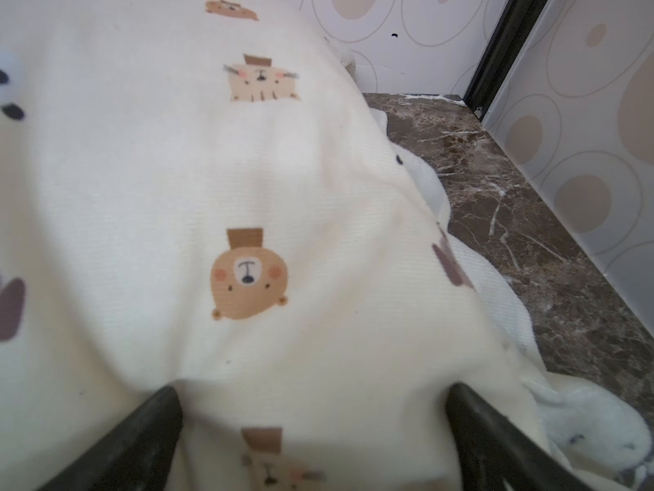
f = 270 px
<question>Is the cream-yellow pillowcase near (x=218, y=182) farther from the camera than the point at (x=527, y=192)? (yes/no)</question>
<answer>No.</answer>
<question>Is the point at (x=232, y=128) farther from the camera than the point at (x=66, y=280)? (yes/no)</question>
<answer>Yes.</answer>
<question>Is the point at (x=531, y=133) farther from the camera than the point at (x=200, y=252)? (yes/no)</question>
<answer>Yes.</answer>
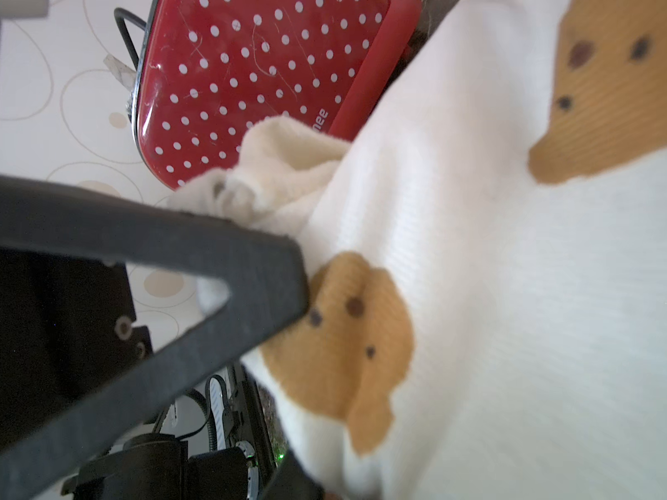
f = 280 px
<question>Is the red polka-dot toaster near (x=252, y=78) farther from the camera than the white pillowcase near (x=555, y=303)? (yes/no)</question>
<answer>Yes.</answer>
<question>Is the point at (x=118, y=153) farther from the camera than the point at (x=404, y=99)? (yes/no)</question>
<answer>Yes.</answer>
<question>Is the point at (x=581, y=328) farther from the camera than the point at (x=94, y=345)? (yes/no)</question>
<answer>No.</answer>
